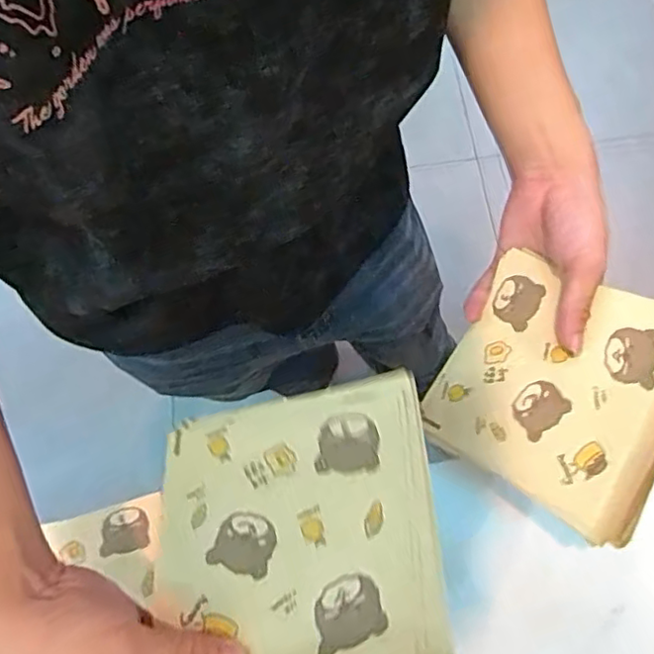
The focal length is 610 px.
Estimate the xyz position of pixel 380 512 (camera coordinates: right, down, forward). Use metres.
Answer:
(0.030, 0.096, 0.333)

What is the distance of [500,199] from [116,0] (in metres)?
1.325

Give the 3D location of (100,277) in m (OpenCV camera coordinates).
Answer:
(-0.119, -0.028, 0.333)

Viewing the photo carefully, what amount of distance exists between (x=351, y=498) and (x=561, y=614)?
23.7cm

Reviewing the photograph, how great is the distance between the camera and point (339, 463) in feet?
1.150

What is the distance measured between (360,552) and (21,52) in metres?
0.271

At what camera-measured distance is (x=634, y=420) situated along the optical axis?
0.366m

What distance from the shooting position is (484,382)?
0.412 m

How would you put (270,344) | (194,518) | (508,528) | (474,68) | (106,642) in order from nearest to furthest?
(106,642), (194,518), (474,68), (508,528), (270,344)

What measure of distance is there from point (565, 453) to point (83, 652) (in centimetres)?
27.7

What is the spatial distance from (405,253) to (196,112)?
367mm

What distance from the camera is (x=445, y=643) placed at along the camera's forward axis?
0.291 meters

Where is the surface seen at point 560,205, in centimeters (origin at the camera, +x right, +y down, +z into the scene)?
(15.6, -8.1, 38.8)

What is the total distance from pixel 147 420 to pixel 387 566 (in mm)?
1046

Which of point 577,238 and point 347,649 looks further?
point 577,238

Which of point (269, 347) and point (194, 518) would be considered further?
point (269, 347)

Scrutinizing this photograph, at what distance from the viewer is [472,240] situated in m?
1.420

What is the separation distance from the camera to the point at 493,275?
43.1cm

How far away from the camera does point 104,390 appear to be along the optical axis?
1.270 meters

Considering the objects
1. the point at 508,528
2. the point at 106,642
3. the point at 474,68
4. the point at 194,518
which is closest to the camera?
the point at 106,642

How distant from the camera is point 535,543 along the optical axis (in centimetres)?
46.6

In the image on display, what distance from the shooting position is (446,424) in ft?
1.361

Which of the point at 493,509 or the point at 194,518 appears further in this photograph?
the point at 493,509
